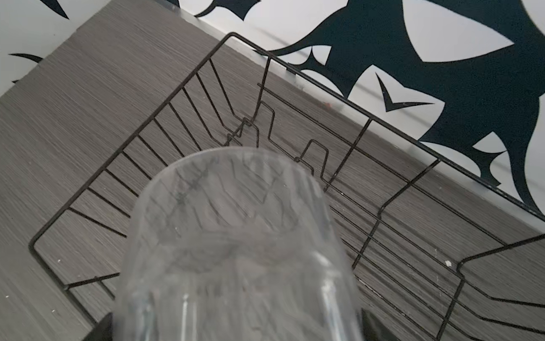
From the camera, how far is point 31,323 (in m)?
0.33

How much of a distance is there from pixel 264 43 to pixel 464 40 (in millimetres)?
293

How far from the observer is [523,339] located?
0.37 metres

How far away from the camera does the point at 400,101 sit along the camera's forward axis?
442 millimetres

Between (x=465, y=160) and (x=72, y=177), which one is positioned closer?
(x=72, y=177)

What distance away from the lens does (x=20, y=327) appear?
32.2cm

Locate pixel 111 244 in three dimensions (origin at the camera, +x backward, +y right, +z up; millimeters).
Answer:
(-367, -223, -96)

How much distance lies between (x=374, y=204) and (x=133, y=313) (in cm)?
39.1

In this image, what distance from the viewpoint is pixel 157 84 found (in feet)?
1.52

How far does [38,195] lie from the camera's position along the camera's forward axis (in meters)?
0.38

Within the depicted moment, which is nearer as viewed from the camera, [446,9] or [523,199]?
[446,9]

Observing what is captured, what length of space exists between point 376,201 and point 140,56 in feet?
1.50

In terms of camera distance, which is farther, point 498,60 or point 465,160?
point 465,160

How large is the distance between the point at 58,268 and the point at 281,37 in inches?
18.42

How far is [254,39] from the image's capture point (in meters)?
0.51

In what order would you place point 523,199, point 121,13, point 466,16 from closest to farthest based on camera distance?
point 466,16
point 523,199
point 121,13

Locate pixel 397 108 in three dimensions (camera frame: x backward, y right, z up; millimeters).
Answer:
(-454, 186, 88)

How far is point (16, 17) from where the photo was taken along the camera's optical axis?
0.45 m

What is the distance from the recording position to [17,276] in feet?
1.12

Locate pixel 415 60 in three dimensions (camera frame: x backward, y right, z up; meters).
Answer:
(-0.383, 0.180, 0.133)

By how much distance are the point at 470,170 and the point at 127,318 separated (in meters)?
0.52

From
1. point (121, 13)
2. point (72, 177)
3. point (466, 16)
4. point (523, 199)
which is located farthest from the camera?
point (121, 13)

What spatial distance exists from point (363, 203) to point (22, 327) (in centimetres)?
47.4
